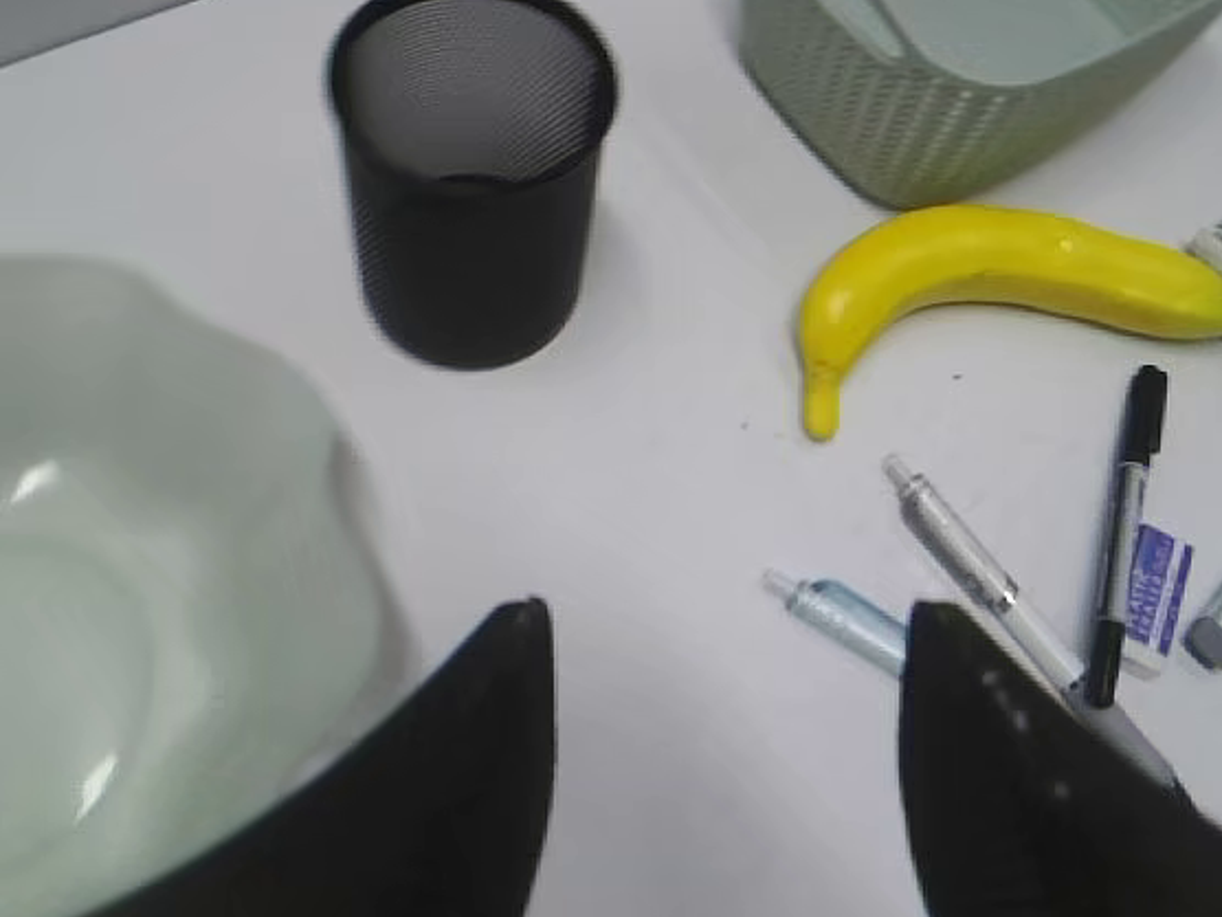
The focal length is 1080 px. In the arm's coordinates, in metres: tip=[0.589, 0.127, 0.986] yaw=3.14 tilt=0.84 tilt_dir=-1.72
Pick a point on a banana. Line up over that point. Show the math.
Banana: at (950, 253)
Where the gripper would land: (590, 845)
Gap right in the image ≈ 0.120 m
Gap up in the image ≈ 0.203 m
Image right, in the arm's axes = (cos(yaw), sin(yaw)) = (cos(3.14), sin(3.14)) = (-1.000, 0.002)
Image up, in the arm's axes = (-sin(yaw), cos(yaw)) = (-0.002, -1.000)
Move = gap right × image right + gap up × image up = 0.120 × (-1.000, 0.002) + 0.203 × (-0.002, -1.000) = (-0.120, -0.203) m
Goal = tip + move = (0.589, 0.127) + (-0.120, -0.203) = (0.469, -0.076) m
Length of the move = √((-0.120)² + (-0.203)²) = 0.236 m
Lined up already (within 0.02 m)? 0.236 ≥ 0.02, so no
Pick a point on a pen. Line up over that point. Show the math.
Pen: at (1139, 438)
Where the gripper would land: (590, 845)
Gap right in the image ≈ 0.192 m
Gap up in the image ≈ 0.141 m
Image right, in the arm's axes = (cos(yaw), sin(yaw)) = (cos(3.14), sin(3.14)) = (-1.000, 0.002)
Image up, in the arm's axes = (-sin(yaw), cos(yaw)) = (-0.002, -1.000)
Move = gap right × image right + gap up × image up = 0.192 × (-1.000, 0.002) + 0.141 × (-0.002, -1.000) = (-0.192, -0.141) m
Goal = tip + move = (0.589, 0.127) + (-0.192, -0.141) = (0.397, -0.014) m
Length of the move = √((-0.192)² + (-0.141)²) = 0.238 m
Lined up already (within 0.02 m)? 0.238 ≥ 0.02, so no
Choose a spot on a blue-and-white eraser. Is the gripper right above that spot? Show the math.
Blue-and-white eraser: at (1159, 555)
Where the gripper would land: (590, 845)
Gap right in the image ≈ 0.192 m
Gap up in the image ≈ 0.097 m
Image right, in the arm's axes = (cos(yaw), sin(yaw)) = (cos(3.14), sin(3.14)) = (-1.000, 0.002)
Image up, in the arm's axes = (-sin(yaw), cos(yaw)) = (-0.002, -1.000)
Move = gap right × image right + gap up × image up = 0.192 × (-1.000, 0.002) + 0.097 × (-0.002, -1.000) = (-0.192, -0.097) m
Goal = tip + move = (0.589, 0.127) + (-0.192, -0.097) = (0.397, 0.030) m
Length of the move = √((-0.192)² + (-0.097)²) = 0.215 m
Lined up (within 0.02 m)? 0.215 ≥ 0.02, so no
